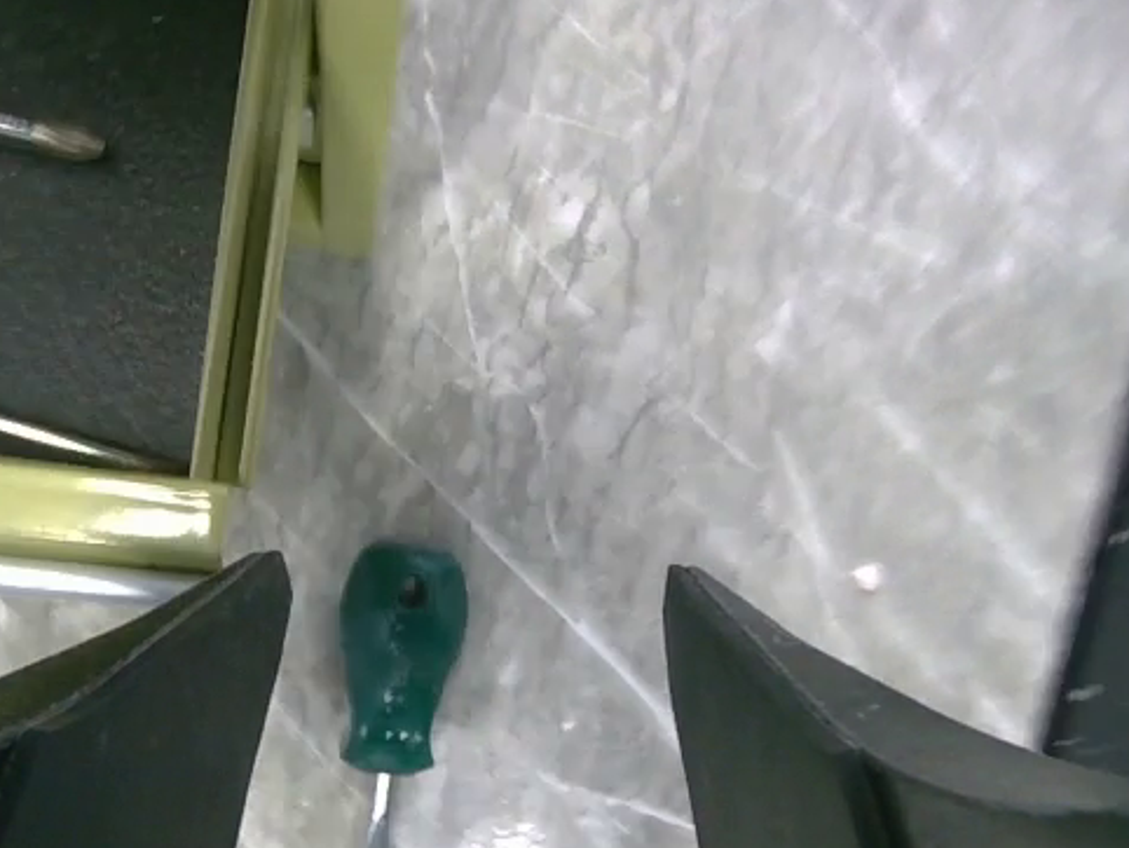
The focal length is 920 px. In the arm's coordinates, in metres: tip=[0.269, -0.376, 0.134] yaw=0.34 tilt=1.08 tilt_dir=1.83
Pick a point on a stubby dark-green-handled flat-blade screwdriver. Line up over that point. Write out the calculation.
Stubby dark-green-handled flat-blade screwdriver: pixel (406, 591)
Spot straight below the gripper: (433, 608)
Gap right in the image ~ -0.007 m
Gap up in the image ~ 0.005 m
Image right, in the arm's axes = (cos(yaw), sin(yaw)) = (cos(0.34), sin(0.34)) = (0.943, 0.333)
Image up, in the arm's axes = (-sin(yaw), cos(yaw)) = (-0.333, 0.943)
Move = gap right * image right + gap up * image up = -0.007 * (0.943, 0.333) + 0.005 * (-0.333, 0.943) = (-0.008, 0.002) m
New position = tip + move = (0.269, -0.376) + (-0.008, 0.002) = (0.261, -0.374) m
Distance to move = sqrt((-0.008)**2 + 0.002**2) = 0.008 m
Lined up before the move (within 0.02 m)? 0.008 < 0.02, so yes
